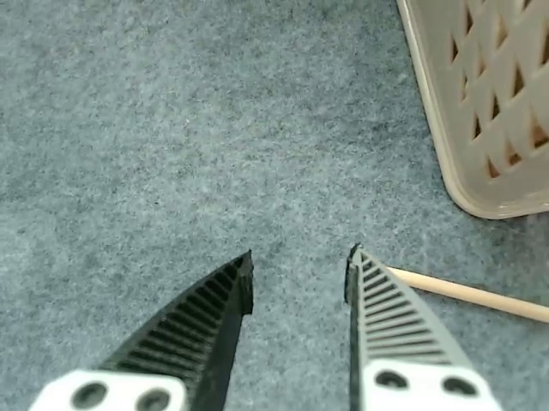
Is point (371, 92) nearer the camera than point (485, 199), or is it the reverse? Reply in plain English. Of point (371, 92) and point (485, 199), the camera is closer to point (485, 199).
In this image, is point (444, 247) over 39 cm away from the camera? No
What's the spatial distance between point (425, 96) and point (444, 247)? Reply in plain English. Going straight from point (425, 96) to point (444, 247) covers 6.8 cm.
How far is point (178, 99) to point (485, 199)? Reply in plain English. A straight line from point (178, 99) to point (485, 199) would be 14.7 cm long.
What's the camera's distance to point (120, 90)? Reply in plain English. The range from the camera to point (120, 90) is 20.0 cm.
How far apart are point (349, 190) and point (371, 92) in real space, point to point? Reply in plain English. The vector from point (349, 190) to point (371, 92) has a length of 4.9 cm.
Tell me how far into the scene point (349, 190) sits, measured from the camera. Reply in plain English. The z-distance from the camera to point (349, 190) is 17.5 cm.
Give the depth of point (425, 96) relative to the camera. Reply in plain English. The distance from the camera to point (425, 96) is 17.5 cm.
